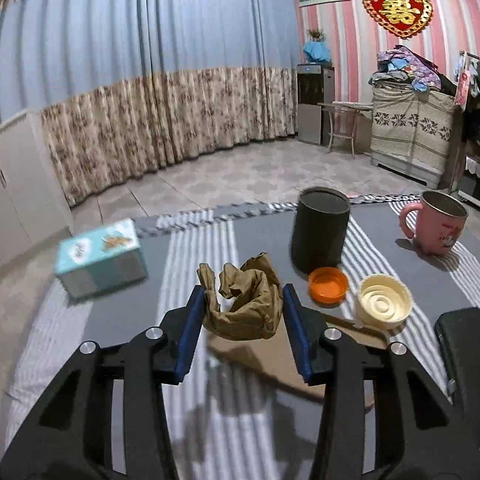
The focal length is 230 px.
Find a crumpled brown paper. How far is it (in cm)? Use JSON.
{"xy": [246, 306], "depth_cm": 11.0}
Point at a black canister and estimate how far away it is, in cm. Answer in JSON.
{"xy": [318, 233], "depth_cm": 21.4}
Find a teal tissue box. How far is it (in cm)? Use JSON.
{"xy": [102, 259], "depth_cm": 21.1}
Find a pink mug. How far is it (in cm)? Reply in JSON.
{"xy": [438, 229], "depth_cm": 20.6}
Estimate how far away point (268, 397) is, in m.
0.13
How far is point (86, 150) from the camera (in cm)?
153.9
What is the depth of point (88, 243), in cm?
22.8
